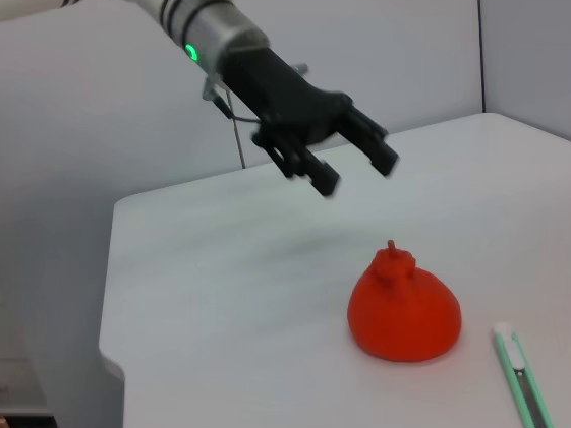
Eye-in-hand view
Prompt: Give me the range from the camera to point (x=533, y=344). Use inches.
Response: It's about 17.4 inches away.

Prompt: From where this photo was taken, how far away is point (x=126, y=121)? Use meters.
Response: That's 0.851 meters.

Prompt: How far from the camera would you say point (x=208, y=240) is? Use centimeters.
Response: The depth is 69.8 centimeters.

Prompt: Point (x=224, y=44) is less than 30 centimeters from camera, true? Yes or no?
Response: no

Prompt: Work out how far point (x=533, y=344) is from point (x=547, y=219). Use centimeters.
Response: It comes to 20.6 centimeters.

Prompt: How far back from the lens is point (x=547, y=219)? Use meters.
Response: Maybe 0.610 meters.

